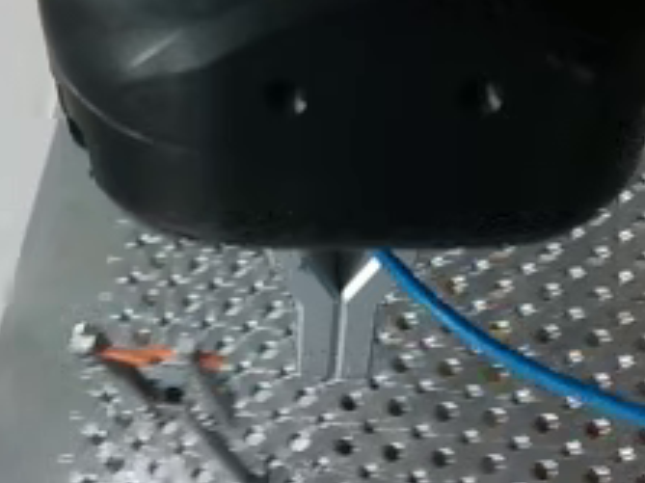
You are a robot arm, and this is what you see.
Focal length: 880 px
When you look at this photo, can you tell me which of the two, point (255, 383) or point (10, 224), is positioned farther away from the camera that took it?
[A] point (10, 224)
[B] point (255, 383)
A
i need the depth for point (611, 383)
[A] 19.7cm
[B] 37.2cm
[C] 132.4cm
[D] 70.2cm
B
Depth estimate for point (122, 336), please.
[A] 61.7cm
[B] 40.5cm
B
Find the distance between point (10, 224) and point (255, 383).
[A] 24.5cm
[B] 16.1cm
B
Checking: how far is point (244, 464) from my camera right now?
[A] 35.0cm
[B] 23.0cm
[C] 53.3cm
A
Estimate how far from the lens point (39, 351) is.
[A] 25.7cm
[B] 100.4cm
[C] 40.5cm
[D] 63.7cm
C
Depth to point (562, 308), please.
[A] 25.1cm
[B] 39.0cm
B
